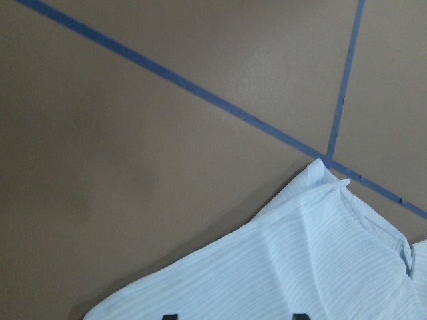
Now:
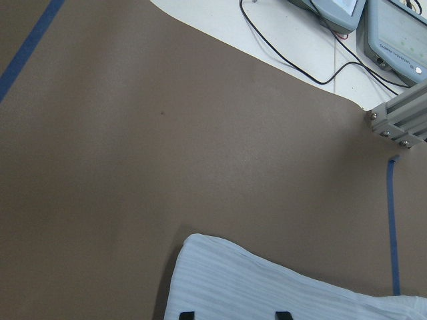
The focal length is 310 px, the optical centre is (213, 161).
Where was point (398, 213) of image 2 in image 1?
out of view
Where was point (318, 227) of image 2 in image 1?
out of view
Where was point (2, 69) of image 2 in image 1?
out of view
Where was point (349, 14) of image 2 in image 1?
out of view
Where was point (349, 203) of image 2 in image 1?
out of view
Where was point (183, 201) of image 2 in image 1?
out of view
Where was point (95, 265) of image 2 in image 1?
out of view
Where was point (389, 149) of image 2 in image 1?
out of view
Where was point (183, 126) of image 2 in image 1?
out of view
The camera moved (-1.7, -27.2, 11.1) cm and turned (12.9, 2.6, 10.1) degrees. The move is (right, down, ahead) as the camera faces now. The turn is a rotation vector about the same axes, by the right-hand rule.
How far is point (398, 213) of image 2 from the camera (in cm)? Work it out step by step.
Same point in image 1: out of view, so can't triangulate
Estimated depth: about 35.5 cm
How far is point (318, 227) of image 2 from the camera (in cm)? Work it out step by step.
Same point in image 1: out of view, so can't triangulate
Estimated depth: about 30.2 cm
